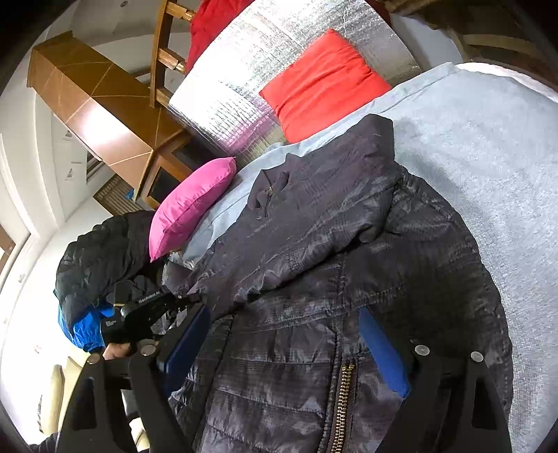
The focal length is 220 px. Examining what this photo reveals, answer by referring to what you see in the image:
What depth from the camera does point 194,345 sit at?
87 millimetres

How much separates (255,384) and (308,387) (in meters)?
0.06

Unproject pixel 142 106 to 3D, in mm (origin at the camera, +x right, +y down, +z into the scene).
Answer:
(-742, -737, 780)

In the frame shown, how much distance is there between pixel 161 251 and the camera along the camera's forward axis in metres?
0.63

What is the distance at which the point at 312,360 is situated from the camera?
0.464ft

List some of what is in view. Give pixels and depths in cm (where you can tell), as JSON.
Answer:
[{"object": "pink pillow", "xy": [192, 206], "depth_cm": 59.9}, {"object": "grey bed cover", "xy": [488, 157]}, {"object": "red cushion", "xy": [324, 87], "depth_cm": 54.6}, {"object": "dark quilted jacket", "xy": [349, 265], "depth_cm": 17.5}, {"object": "silver foil mat", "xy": [251, 70], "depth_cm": 65.6}]

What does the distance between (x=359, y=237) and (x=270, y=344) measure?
0.13m

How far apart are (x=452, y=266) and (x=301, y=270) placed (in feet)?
0.45

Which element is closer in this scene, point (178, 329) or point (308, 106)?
point (178, 329)

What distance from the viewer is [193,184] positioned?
0.62 m

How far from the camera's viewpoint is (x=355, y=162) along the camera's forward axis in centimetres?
22.1

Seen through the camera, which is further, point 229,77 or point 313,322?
point 229,77

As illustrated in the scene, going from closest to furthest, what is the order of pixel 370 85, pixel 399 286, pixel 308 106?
pixel 399 286 → pixel 370 85 → pixel 308 106

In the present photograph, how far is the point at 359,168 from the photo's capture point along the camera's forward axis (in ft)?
0.68

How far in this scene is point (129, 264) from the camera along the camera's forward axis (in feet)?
2.16

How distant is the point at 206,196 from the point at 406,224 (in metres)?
0.57

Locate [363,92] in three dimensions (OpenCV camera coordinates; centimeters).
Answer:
(24.5, -45.8, 48.5)

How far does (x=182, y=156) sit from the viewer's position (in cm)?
91.9
